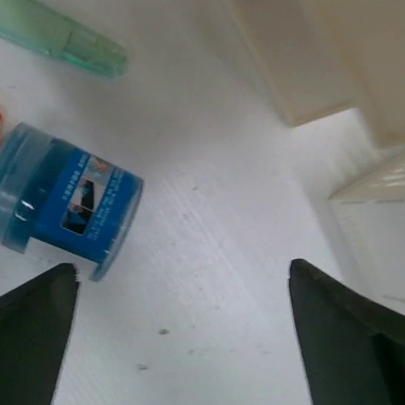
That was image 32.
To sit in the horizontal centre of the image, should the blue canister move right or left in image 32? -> right
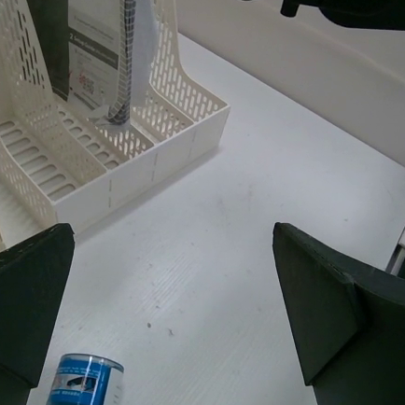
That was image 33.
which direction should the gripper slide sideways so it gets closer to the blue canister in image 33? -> left
